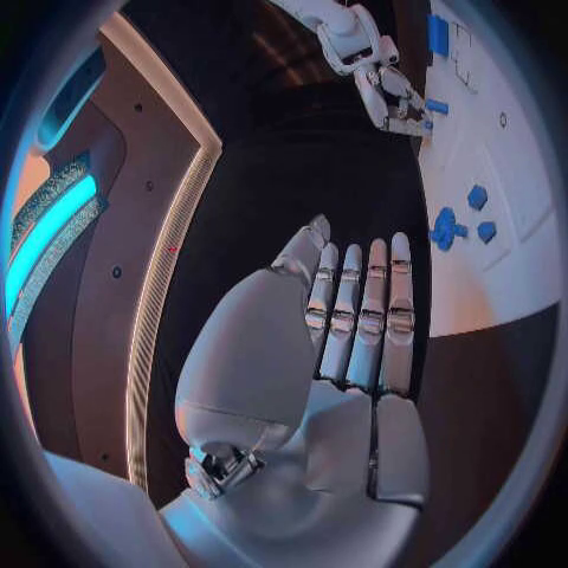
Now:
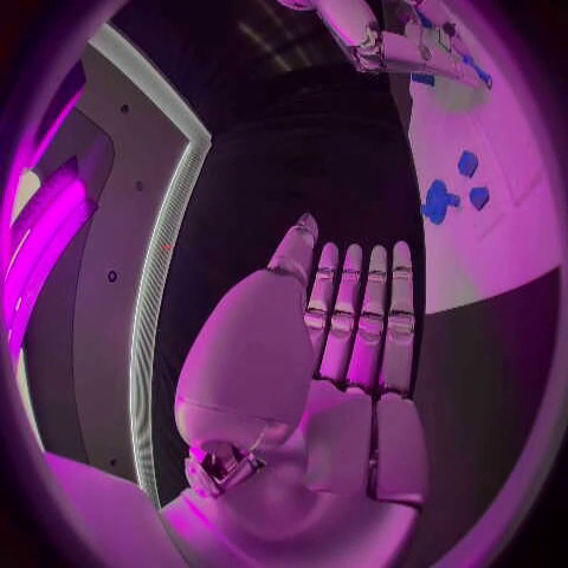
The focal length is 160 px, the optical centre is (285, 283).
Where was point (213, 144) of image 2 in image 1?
[224, 152]
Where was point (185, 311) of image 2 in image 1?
[188, 315]
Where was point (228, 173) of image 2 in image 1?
[238, 181]
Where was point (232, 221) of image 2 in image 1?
[240, 230]
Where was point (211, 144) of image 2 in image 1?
[221, 152]
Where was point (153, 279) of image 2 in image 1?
[157, 280]
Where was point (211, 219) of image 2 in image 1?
[218, 226]
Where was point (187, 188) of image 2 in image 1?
[196, 193]
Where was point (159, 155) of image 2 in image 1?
[170, 157]
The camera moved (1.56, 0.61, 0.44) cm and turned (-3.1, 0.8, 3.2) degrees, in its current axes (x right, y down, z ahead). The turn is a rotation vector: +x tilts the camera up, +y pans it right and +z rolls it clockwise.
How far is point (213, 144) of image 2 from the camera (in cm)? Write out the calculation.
In image 1: (224, 152)
Lens distortion: too large to triangulate
Estimated depth ≈ 134.4 cm
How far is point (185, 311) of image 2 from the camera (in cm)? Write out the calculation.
In image 1: (188, 315)
Lens distortion: too large to triangulate
Estimated depth ≈ 89.0 cm
